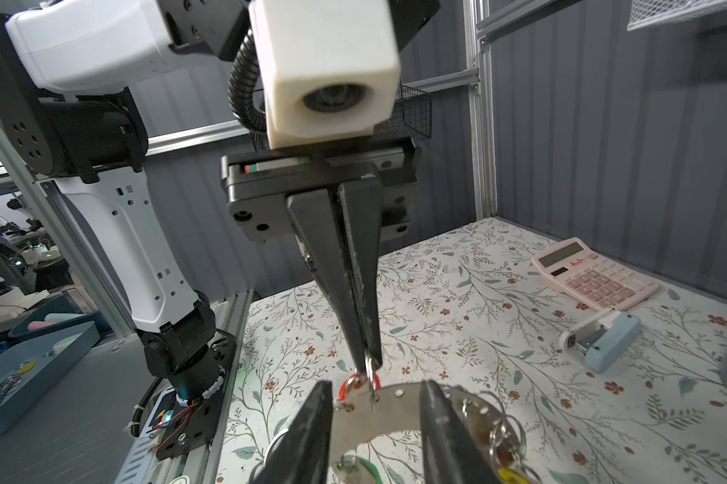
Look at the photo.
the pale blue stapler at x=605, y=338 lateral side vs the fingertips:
right
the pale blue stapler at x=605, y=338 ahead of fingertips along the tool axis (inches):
7
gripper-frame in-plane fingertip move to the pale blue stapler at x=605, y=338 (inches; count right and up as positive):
[11, -7]
